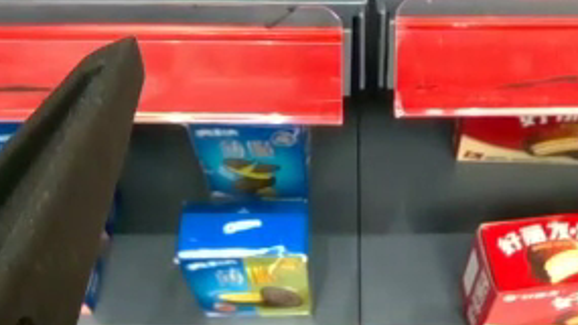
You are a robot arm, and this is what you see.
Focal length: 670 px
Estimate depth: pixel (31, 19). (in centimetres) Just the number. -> 25.3
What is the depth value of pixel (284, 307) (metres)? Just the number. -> 0.563
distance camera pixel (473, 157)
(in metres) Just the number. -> 0.628
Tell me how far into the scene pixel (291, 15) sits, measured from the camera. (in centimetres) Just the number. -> 23.9
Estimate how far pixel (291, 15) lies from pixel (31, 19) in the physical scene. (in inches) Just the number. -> 3.8
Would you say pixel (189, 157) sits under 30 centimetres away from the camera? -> no
